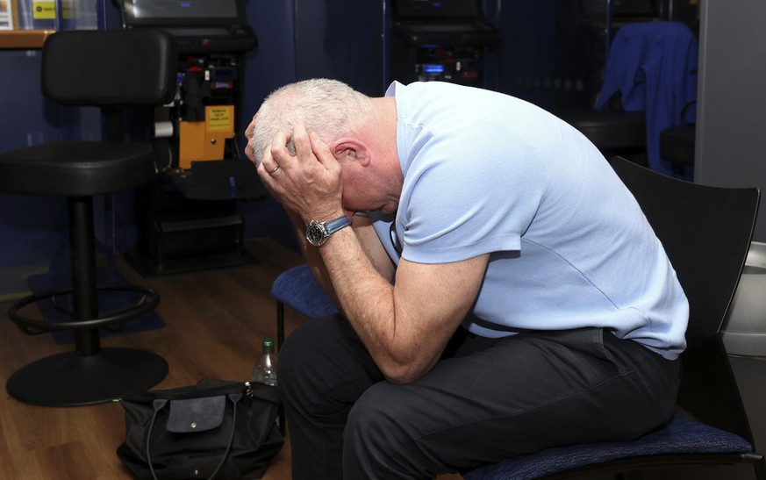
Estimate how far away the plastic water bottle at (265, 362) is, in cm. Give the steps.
Opposite edges: (266, 337), (266, 384)
True size ≈ 14.2 cm
Apparent size = 384 − 337 = 47 px
Focal length ≈ 880 px
Depth = focal length × true size ÷ apparent size = 880 × 14.2 ÷ 47 = 265.9 cm
